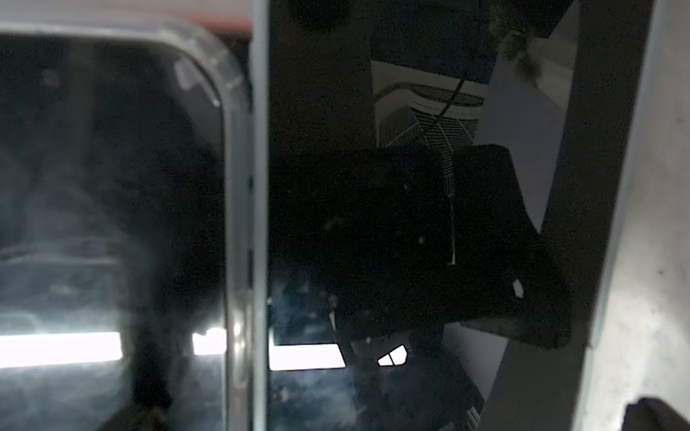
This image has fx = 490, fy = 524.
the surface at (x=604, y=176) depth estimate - 9.7 centimetres
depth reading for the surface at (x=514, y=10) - 8.7 centimetres
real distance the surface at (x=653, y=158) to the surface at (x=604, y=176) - 1.5 centimetres
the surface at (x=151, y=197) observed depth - 9.5 centimetres
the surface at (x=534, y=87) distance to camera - 9.3 centimetres
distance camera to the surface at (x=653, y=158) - 10.1 centimetres
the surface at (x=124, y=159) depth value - 9.2 centimetres
